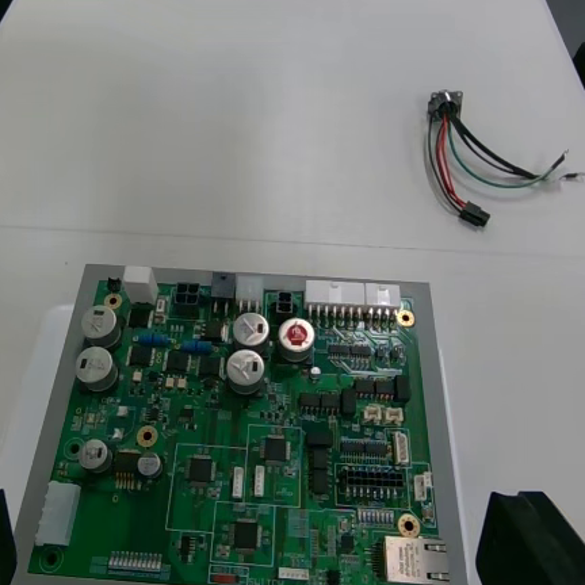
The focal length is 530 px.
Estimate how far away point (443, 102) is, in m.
0.558
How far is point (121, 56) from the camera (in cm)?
63.6
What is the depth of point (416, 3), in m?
0.710
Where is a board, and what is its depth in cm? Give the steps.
Location: (335, 469)
Edges: (64, 423), (429, 447)
Apparent size = √((429 − 64)² + (447 − 423)²) = 366 px
Actual size ≈ 17.2 cm
Distance from the camera = focal length × actual size / apparent size = 530 × 17.2 / 366 = 24.9 cm
